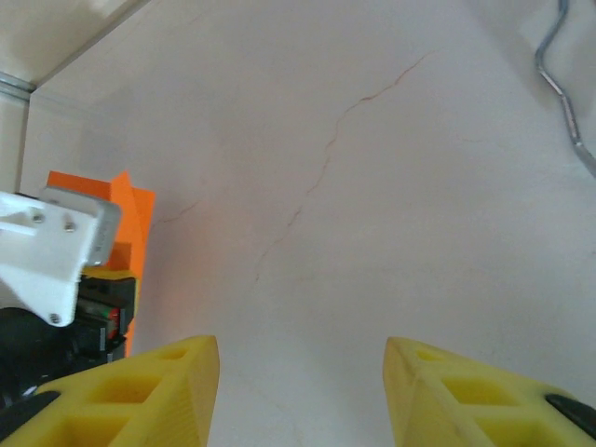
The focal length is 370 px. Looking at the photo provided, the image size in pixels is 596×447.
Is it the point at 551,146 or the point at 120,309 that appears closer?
the point at 551,146

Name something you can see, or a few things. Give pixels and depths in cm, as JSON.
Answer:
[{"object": "table", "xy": [391, 186], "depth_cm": 24.3}]

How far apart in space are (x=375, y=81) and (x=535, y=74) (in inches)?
3.86

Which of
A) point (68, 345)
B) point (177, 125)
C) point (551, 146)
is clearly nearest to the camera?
point (551, 146)

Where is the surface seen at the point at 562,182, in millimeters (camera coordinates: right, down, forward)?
(139, -22, 189)

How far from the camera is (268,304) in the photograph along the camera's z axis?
28.9 centimetres

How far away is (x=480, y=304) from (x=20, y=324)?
0.847 feet

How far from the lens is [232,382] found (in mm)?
300

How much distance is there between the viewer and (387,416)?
0.22 m

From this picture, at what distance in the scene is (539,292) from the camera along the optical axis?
0.19 metres

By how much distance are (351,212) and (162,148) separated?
247 millimetres

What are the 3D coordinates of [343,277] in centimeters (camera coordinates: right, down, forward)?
(3.3, 3.7, 25.4)

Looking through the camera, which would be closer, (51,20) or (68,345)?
(68,345)

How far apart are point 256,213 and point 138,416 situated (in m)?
0.25

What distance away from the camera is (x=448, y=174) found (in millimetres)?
223

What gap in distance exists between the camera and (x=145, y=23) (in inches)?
18.20

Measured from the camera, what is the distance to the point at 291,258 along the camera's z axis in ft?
0.92

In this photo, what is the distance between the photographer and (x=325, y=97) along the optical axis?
283mm
